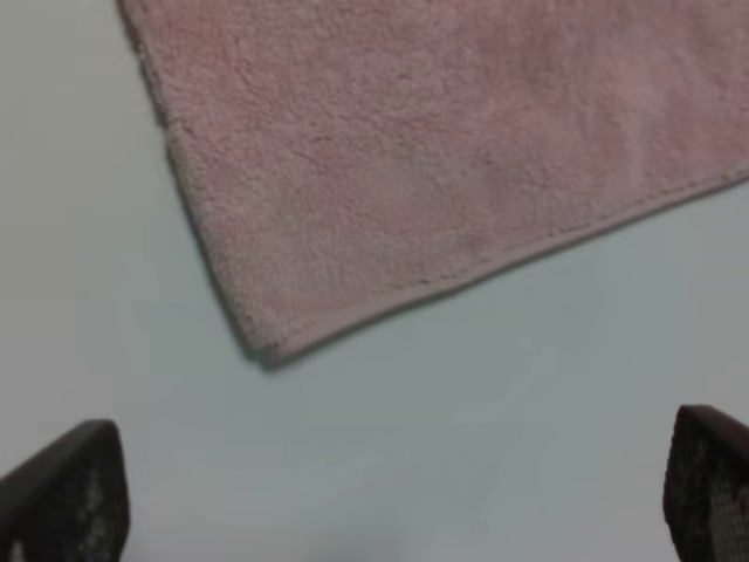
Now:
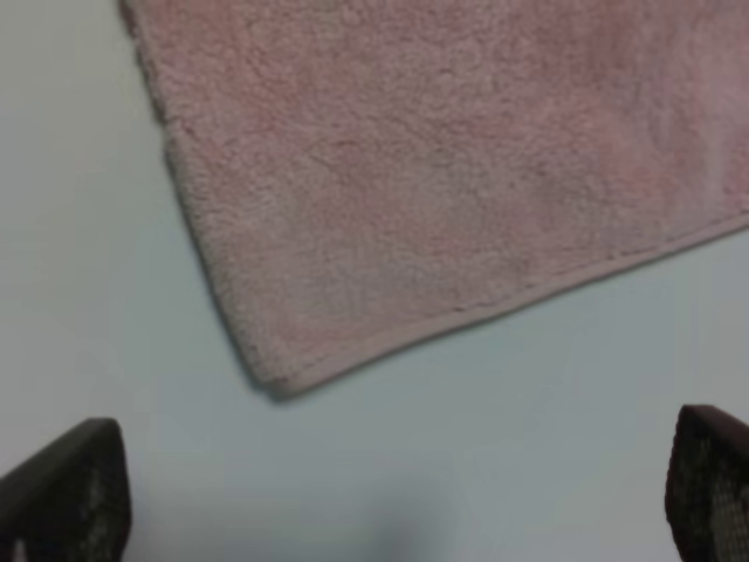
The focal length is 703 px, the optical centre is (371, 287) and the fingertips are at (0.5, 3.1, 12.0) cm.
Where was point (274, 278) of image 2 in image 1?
[264, 256]
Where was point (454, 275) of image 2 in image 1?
[419, 251]
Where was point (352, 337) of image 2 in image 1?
[333, 307]
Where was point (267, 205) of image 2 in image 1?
[256, 193]
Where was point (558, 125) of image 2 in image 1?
[501, 121]
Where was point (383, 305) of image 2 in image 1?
[358, 278]
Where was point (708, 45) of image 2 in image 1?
[623, 50]
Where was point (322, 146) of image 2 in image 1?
[302, 142]
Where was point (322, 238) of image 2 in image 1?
[304, 220]
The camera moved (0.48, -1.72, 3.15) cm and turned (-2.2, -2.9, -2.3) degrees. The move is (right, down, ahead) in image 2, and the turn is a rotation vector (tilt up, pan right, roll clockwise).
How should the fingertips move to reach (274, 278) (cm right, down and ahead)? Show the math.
Match in image 1: (264, 256)
Lens distortion: small
With the camera's turn undone = (264, 256) rotated by (2.2, 2.9, 2.3) degrees = (302, 226)
Parallax in y = 226 − 278 = -52 px
Pixels from centre = 226 − 287 = -61 px
Depth = (focal length × move down − pixels from centre × move ahead) / parallax = (703 × (-1.72) − (-61) × 3.15) / (-52) = (-1209.16 − (-192.15)) / (-52) = -1017.01 / (-52) = 19.6 cm
Right of the camera = (x − centre x) × depth / focal length = (274 − 371) × 19.6 / 703 = -2.7 cm
Down from the camera = (y − centre y) × depth / focal length = (278 − 287) × 19.6 / 703 = -0.3 cm
Offset = (right, down, depth) − fingertips = (-2.7, -0.3, 19.6) − (0.5, 3.1, 12.0) = (-3.2, -3.4, 7.6) cm
Is that point where the fingertips would close? no
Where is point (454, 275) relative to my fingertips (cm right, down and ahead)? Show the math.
Match in image 1: (419, 251)
Lens distortion: small
With the camera's turn undone = (419, 251) rotated by (2.2, 2.9, 2.3) degrees = (457, 226)
Parallax in y = 226 − 275 = -49 px
Pixels from centre = 226 − 287 = -61 px
Depth = (focal length × move down − pixels from centre × move ahead) / parallax = (703 × (-1.72) − (-61) × 3.15) / (-49) = (-1209.16 − (-192.15)) / (-49) = -1017.01 / (-49) = 20.8 cm
Right of the camera = (x − centre x) × depth / focal length = (454 − 371) × 20.8 / 703 = 2.5 cm
Down from the camera = (y − centre y) × depth / focal length = (275 − 287) × 20.8 / 703 = -0.4 cm
Offset = (right, down, depth) − fingertips = (2.5, -0.4, 20.8) − (0.5, 3.1, 12.0) = (2.0, -3.5, 8.8) cm
Is that point where the fingertips would close? no
